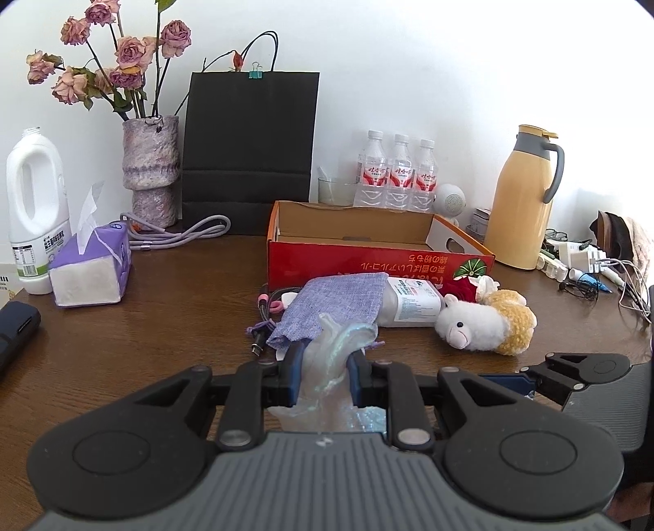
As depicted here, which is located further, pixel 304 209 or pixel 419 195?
pixel 419 195

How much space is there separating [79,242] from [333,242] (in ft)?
1.433

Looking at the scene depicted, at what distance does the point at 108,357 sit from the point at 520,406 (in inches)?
12.84

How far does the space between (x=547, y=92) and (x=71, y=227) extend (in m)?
1.412

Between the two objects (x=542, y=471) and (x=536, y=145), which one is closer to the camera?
(x=542, y=471)

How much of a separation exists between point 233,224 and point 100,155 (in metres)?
0.423

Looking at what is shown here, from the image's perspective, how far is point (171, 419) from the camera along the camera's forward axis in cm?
6.0

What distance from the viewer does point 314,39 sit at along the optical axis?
0.525 meters

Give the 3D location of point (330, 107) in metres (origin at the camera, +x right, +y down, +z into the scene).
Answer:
(0.011, -0.366, 0.602)

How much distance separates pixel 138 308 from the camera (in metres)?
0.321

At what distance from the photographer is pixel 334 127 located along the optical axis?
623mm

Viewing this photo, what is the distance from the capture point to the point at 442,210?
2.211ft

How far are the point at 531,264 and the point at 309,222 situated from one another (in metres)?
0.492

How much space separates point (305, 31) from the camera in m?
0.514

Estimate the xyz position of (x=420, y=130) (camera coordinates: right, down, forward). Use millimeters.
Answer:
(225, -338, 642)

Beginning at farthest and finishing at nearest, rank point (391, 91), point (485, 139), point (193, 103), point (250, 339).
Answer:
point (485, 139)
point (391, 91)
point (193, 103)
point (250, 339)

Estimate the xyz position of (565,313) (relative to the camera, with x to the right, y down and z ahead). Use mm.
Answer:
(415, 70, 406)

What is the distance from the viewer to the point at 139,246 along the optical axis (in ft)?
1.535

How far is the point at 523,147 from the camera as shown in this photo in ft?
1.656

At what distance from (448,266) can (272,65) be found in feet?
1.721

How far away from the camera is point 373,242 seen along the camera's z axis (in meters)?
0.607

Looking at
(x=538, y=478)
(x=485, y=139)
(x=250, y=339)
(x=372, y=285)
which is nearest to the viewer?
(x=538, y=478)

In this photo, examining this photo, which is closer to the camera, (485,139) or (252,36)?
(252,36)
